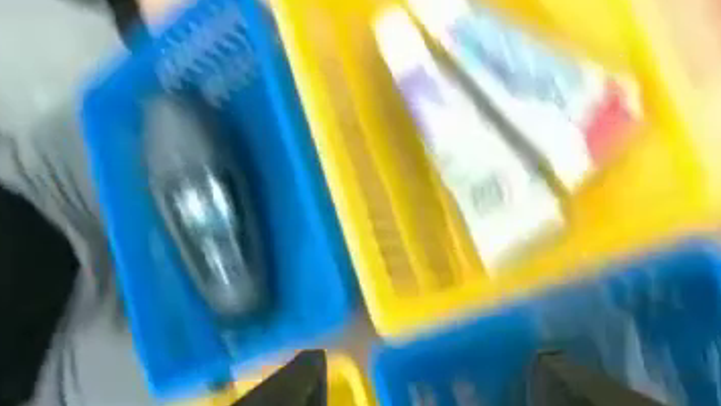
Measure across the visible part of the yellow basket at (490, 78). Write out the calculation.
Real size ~ 12.3 cm
Edge pixels: (316, 135), (659, 23)
Apparent size = sqrt((659 - 316)**2 + (135 - 23)**2) = 361 px
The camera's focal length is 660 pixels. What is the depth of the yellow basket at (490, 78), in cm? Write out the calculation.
Depth = focal length * real size / apparent size = 660 * 12.3 / 361 = 22.5 cm
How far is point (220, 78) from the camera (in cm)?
31.2
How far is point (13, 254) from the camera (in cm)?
73.3
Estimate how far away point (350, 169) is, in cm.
23.8
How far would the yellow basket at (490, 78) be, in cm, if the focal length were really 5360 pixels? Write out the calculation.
Depth = focal length * real size / apparent size = 5360 * 12.3 / 361 = 182.6 cm
